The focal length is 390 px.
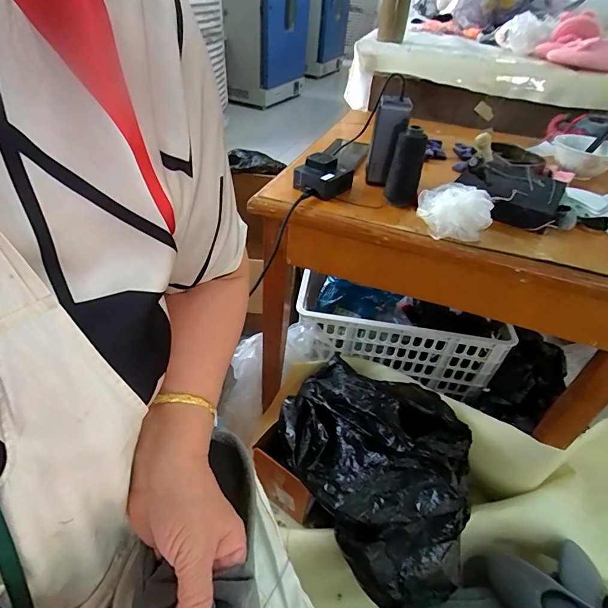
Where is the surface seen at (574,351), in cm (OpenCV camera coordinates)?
(72.4, 12.6, 104.0)

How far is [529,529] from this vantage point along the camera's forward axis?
2.421ft

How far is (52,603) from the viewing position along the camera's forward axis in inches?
10.28

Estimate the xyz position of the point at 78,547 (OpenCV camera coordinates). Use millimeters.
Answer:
(-151, 163, 258)

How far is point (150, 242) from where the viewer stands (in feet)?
0.695

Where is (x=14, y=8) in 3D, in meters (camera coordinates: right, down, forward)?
(-0.112, -0.114, 0.149)

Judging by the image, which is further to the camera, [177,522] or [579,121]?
[579,121]

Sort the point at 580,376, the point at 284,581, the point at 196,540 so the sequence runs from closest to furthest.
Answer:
the point at 196,540 < the point at 284,581 < the point at 580,376

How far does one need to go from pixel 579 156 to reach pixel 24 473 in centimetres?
92.5

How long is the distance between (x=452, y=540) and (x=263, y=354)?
480mm

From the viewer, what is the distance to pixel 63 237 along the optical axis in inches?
7.06

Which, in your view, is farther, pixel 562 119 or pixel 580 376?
pixel 562 119

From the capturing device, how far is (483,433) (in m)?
0.787

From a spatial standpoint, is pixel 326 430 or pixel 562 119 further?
pixel 562 119

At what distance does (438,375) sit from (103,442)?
86.4 cm

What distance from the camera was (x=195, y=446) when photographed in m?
0.296

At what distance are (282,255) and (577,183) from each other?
0.575 metres

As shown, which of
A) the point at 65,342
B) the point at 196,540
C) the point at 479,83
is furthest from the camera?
the point at 479,83

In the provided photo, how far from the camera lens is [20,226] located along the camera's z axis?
0.163m

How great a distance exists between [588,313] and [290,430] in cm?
49.6

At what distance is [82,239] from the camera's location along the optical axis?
188 millimetres

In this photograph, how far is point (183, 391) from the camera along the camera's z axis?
315 mm

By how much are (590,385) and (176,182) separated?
697mm
